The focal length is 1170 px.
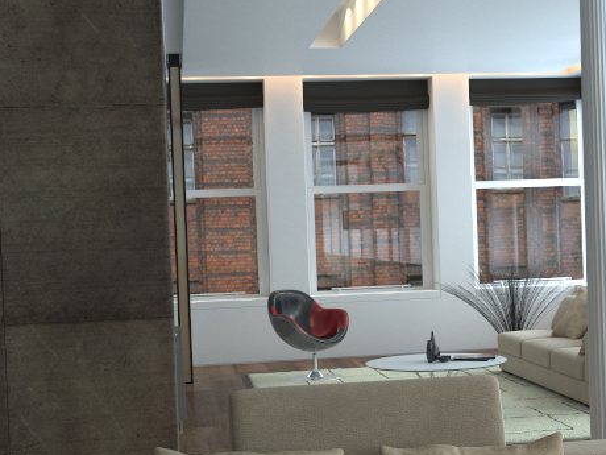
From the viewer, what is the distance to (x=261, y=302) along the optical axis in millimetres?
12420

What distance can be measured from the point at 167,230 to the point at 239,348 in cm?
693

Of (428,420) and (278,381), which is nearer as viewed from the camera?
(428,420)

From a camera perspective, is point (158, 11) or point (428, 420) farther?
point (158, 11)

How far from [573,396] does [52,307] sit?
4532 millimetres

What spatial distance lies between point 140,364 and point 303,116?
7.51 m

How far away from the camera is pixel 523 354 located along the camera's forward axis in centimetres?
983

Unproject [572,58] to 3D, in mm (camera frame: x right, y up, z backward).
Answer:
(2688, 1683, -11541)

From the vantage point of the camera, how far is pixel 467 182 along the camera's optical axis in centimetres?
1266

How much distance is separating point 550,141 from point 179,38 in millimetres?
4949

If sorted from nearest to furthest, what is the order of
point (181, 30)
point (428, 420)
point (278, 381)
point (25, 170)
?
point (428, 420), point (25, 170), point (181, 30), point (278, 381)

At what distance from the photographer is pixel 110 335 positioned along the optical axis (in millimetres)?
5549

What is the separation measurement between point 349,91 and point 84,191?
24.7ft

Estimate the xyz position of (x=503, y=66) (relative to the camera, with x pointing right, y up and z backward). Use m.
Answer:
(2.08, 1.66, -11.99)

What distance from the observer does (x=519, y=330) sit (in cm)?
1140

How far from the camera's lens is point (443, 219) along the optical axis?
41.5 ft

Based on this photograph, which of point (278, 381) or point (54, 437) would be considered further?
point (278, 381)

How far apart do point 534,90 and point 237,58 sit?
380 centimetres

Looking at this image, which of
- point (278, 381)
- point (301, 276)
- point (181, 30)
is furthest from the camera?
point (301, 276)

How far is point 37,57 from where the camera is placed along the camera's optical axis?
552cm

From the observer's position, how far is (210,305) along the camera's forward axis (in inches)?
486

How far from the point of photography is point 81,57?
554 centimetres

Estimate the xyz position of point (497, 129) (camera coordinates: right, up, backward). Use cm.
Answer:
(219, 110, -1308)
